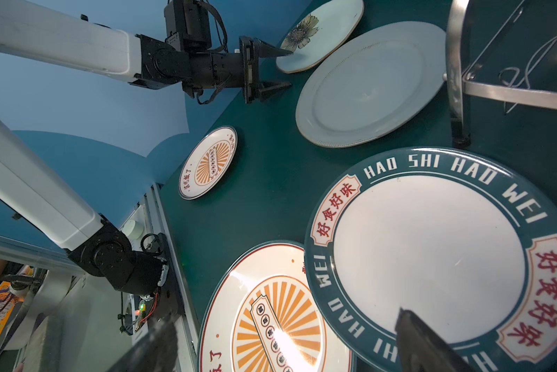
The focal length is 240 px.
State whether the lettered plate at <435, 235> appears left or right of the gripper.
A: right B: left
A
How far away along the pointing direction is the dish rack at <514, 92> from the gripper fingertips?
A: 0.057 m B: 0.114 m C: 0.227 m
B
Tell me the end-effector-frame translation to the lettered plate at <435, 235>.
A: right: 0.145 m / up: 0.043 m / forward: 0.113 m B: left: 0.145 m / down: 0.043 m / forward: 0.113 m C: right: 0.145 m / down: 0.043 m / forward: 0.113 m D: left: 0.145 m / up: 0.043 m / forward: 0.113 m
C
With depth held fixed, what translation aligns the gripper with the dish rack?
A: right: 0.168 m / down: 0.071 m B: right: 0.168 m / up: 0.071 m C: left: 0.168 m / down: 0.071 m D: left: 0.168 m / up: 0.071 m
B
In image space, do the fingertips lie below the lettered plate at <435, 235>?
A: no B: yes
B
